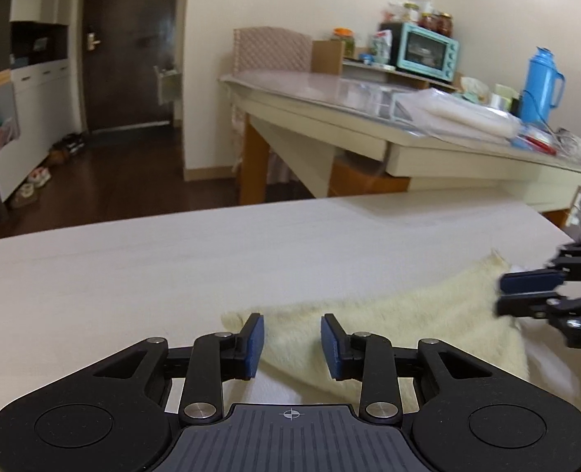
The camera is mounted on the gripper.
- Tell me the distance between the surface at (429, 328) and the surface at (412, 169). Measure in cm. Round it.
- The segment joining the surface at (429, 328) and the surface at (412, 169) has a length of 25 centimetres.
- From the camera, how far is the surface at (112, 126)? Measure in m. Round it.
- The estimated depth of the surface at (112, 126) from the camera is 2.68 metres.
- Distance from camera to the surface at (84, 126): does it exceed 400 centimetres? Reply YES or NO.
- NO
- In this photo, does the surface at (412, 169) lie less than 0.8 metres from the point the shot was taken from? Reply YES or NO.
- YES
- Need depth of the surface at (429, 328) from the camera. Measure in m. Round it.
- The distance from the camera to the surface at (429, 328) is 0.18 metres.
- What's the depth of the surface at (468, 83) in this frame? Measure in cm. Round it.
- The surface at (468, 83) has a depth from the camera of 101 centimetres.
